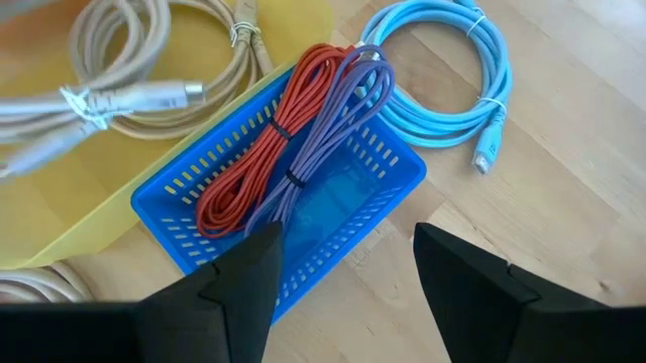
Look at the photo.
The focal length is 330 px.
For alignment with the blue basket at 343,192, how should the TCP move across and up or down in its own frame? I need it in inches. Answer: Right: 0.3 inches, down: 1.8 inches.
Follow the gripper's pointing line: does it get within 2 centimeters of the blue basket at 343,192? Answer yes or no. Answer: No.
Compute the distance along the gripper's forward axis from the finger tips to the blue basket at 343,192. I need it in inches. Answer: Around 5.8 inches.
